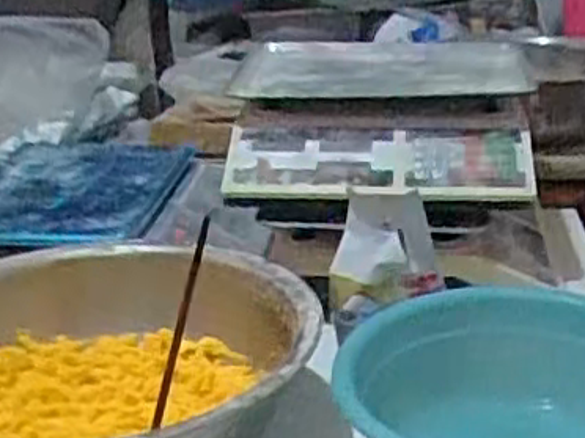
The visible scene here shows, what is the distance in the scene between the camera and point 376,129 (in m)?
1.038

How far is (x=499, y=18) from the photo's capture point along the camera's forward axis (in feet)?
7.059

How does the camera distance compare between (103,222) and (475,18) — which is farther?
(475,18)

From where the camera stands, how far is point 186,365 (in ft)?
3.049

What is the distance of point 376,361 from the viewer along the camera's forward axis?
84.2cm

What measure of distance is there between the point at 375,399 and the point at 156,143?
61.7 centimetres

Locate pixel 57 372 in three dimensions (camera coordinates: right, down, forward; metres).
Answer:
(-0.216, 0.142, 0.925)

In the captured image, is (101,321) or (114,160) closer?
(101,321)

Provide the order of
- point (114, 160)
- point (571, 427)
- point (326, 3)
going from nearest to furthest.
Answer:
point (571, 427) → point (114, 160) → point (326, 3)

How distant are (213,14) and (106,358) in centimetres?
105.8

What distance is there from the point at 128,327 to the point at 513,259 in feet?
1.332

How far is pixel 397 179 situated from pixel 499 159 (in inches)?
4.31

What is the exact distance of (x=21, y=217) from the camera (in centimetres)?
107.0

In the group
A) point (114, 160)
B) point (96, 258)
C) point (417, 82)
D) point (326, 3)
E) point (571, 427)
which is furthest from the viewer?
point (326, 3)

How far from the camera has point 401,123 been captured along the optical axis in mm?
1044

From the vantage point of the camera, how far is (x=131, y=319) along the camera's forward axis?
1002mm

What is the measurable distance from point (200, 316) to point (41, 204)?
0.876ft

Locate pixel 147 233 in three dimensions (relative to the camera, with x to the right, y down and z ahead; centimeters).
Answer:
(-15.4, 1.5, 106.0)

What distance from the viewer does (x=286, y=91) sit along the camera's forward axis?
1.112 m

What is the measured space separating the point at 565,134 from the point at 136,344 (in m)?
0.706

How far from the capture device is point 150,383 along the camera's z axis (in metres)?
0.908

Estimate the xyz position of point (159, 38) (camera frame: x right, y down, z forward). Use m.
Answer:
(-0.264, -0.362, 1.992)

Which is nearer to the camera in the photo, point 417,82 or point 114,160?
point 417,82
